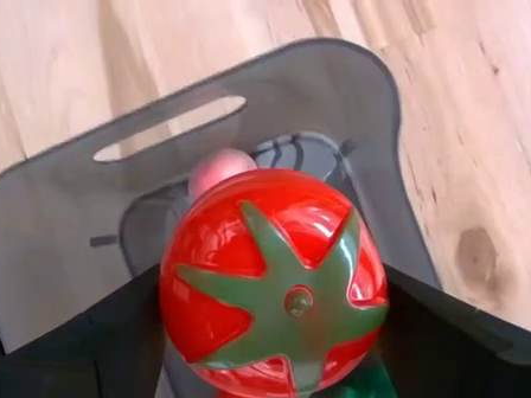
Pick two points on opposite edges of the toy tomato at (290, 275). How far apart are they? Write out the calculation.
Physical size ≈ 4.8 cm
Edge pixels: (168, 334), (369, 238)
Size in pixels = √((369 − 168)² + (334 − 238)²) = 223 px
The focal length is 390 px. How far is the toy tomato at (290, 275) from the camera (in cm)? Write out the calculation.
Depth = focal length × physical size / size in pixels = 390 × 4.8 / 223 = 8.4 cm
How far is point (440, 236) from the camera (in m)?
0.178
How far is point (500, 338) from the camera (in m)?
0.063
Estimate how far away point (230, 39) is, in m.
0.193
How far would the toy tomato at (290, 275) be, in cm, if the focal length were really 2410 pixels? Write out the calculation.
Depth = focal length × physical size / size in pixels = 2410 × 4.8 / 223 = 51.9 cm
